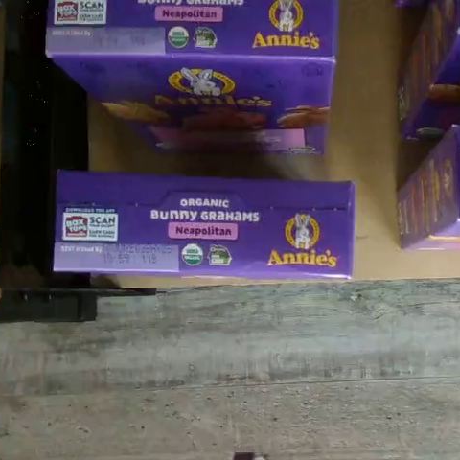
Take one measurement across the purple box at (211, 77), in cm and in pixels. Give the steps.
Real span ≈ 13.4 cm
Edges: (72, 77), (333, 77)
Span in the image = 333 − 72 = 261 px
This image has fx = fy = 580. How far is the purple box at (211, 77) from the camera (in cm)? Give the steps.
Depth = focal length × real span ÷ span in the image = 580 × 13.4 ÷ 261 = 29.8 cm
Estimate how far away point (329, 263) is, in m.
0.262
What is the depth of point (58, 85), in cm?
43.8
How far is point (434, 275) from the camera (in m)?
0.464
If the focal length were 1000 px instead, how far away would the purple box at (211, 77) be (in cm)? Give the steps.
Depth = focal length × real span ÷ span in the image = 1000 × 13.4 ÷ 261 = 51.3 cm
